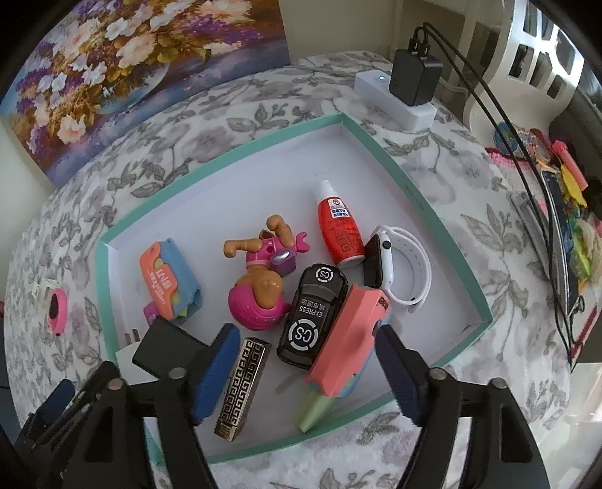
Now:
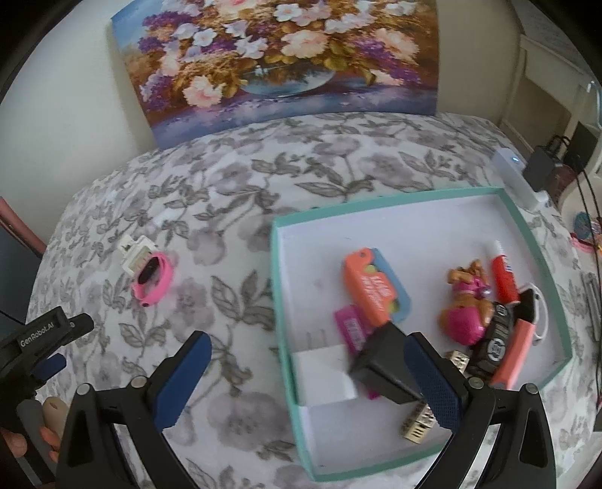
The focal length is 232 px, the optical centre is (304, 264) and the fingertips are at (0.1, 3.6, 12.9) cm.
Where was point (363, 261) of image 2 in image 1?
[152, 257]
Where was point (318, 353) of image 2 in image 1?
[124, 351]
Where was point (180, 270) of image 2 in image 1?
[70, 299]
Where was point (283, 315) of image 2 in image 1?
[113, 322]
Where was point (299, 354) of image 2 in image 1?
[116, 354]
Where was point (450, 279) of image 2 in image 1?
[226, 253]
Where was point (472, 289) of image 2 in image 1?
[260, 258]
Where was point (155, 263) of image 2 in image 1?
[55, 298]
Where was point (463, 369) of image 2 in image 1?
[263, 360]
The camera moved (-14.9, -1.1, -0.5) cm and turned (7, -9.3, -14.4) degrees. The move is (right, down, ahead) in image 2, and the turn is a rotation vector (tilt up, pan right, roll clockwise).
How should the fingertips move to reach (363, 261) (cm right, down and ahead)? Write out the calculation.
Match in image 1: (152, 257)
Lens distortion: too large to triangulate
Estimated depth ≈ 19.3 cm
Right of the camera = (x - centre x) · depth / focal length = (363 - 304) · 19.3 / 232 = 4.9 cm
Down from the camera = (y - centre y) · depth / focal length = (261 - 264) · 19.3 / 232 = -0.2 cm
From the fingertips = (right, down, depth) - fingertips = (4.9, -0.2, 19.3) - (0.1, 3.6, 12.9) = (4.8, -3.8, 6.4) cm
Between the fingers? no
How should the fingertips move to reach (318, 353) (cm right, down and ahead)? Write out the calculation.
Match in image 1: (124, 351)
Lens distortion: too large to triangulate
Estimated depth ≈ 15.9 cm
Right of the camera ≈ 1.0 cm
Down from the camera ≈ 6.4 cm
From the fingertips = (right, down, depth) - fingertips = (1.0, 6.4, 15.9) - (0.1, 3.6, 12.9) = (0.9, 2.8, 3.0) cm
Between the fingers? no
